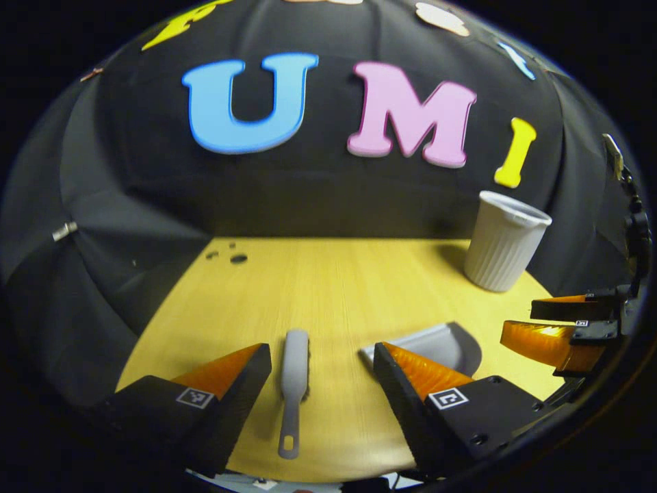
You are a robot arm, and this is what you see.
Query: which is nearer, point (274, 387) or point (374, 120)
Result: point (274, 387)
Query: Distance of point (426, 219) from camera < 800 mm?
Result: yes
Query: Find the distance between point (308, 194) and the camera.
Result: 580 mm
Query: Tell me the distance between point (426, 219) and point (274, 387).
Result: 655 mm
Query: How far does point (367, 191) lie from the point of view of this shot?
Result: 588 mm
